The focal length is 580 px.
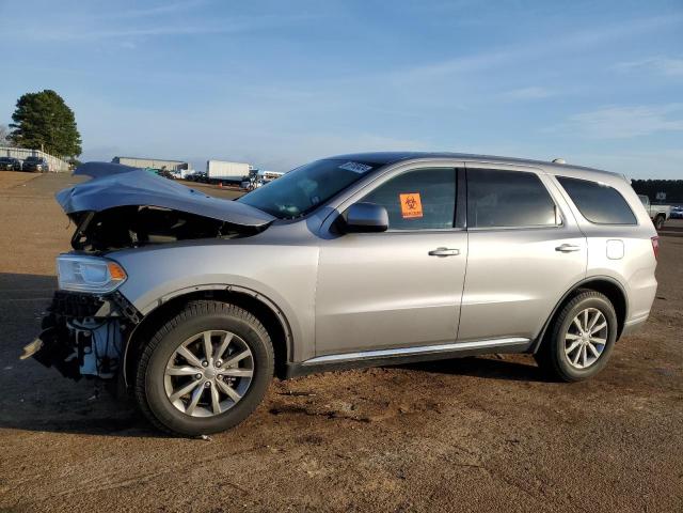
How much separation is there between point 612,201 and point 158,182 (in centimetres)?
387

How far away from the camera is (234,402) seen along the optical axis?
3605mm

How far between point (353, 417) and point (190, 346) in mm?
1240

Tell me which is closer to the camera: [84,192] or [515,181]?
[84,192]

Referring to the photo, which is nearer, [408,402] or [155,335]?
[155,335]

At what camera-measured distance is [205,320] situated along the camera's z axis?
11.2 ft

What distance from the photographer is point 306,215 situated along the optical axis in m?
3.89

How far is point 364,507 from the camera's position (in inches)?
114

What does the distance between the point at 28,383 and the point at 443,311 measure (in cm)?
307

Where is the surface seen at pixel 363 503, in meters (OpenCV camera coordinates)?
(0.11, 1.24, 2.93)

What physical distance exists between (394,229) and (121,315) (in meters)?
1.87

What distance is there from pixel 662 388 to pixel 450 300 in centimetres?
226

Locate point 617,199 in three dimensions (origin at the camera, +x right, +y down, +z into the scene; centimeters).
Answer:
(249, -52, 525)

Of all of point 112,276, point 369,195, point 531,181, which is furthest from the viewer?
point 531,181

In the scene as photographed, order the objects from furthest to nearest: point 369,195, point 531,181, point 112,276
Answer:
point 531,181, point 369,195, point 112,276

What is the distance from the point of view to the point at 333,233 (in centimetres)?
381

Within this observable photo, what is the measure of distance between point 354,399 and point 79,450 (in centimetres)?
189

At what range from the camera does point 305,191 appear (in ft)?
14.4

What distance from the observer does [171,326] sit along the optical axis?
3354mm

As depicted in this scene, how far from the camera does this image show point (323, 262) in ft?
12.2

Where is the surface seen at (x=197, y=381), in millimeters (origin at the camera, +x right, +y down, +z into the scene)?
(-863, 748, 3500)

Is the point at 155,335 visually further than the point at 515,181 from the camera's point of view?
No

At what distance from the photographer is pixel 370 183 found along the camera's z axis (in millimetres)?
4043
